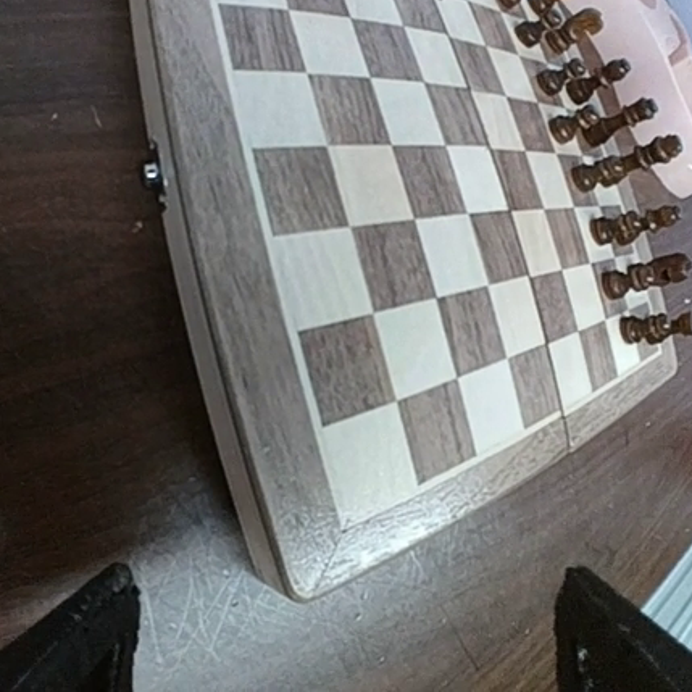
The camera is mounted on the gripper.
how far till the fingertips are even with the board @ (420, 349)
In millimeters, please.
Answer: 108 millimeters
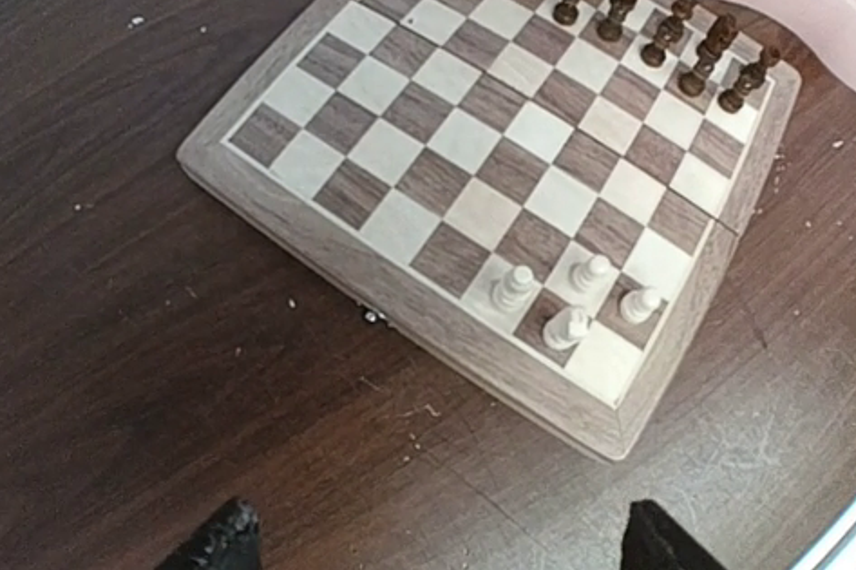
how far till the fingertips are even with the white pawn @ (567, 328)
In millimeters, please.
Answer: 152 millimeters
